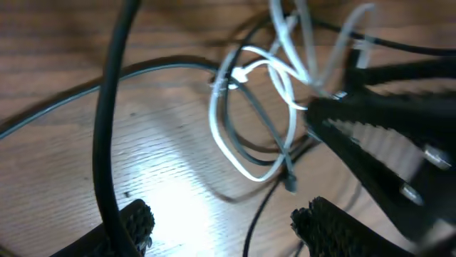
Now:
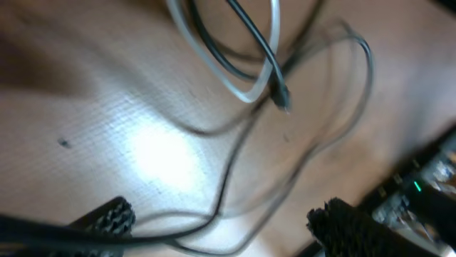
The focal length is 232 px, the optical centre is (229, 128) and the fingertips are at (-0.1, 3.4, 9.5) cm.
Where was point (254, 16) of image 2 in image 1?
[276, 121]
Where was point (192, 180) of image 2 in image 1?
[212, 240]
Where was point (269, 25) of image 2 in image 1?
[286, 128]
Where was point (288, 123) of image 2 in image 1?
[294, 202]
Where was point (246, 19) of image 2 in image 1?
[268, 126]
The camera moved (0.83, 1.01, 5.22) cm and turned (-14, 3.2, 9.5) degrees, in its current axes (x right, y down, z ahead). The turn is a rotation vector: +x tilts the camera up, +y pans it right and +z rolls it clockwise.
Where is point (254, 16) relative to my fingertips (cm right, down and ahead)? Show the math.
Same point in image 1: (276, 121)
Lens distortion: small
Without the rotation = (276, 121) rotated by (14, -3.2, -9.5) degrees = (258, 56)
Shift in y = 56 − 16 = 40 px
Pixels from centre = 56 − 128 = -72 px
Depth = (focal length × move down − pixels from centre × move ahead) ÷ shift = (232 × 1.01 − (-72) × 5.22) ÷ 40 = (234.32 − (-375.84)) ÷ 40 = 610.16 ÷ 40 = 15.3 cm
Right of the camera = (x − centre x) × depth ÷ focal length = (254 − 229) × 15.3 ÷ 232 = 1.6 cm
Down from the camera = (y − centre y) × depth ÷ focal length = (16 − 128) × 15.3 ÷ 232 = -7.4 cm
Offset = (right, down, depth) − fingertips = (1.6, -7.4, 15.3) − (-0.1, 3.4, 9.5) = (1.7, -10.8, 5.8) cm
Would the fingertips close on that exact spot? no
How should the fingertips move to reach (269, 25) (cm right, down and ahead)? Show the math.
Same point in image 1: (286, 128)
Lens distortion: small
Without the rotation = (286, 128) rotated by (14, -3.2, -9.5) degrees = (269, 62)
Shift in y = 62 − 25 = 37 px
Pixels from centre = 62 − 128 = -66 px
Depth = (focal length × move down − pixels from centre × move ahead) ÷ shift = (232 × 1.01 − (-66) × 5.22) ÷ 37 = (234.32 − (-344.52)) ÷ 37 = 578.84 ÷ 37 = 15.6 cm
Right of the camera = (x − centre x) × depth ÷ focal length = (269 − 229) × 15.6 ÷ 232 = 2.7 cm
Down from the camera = (y − centre y) × depth ÷ focal length = (25 − 128) × 15.6 ÷ 232 = -6.9 cm
Offset = (right, down, depth) − fingertips = (2.7, -6.9, 15.6) − (-0.1, 3.4, 9.5) = (2.8, -10.3, 6.1) cm
Would the fingertips close on that exact spot? no
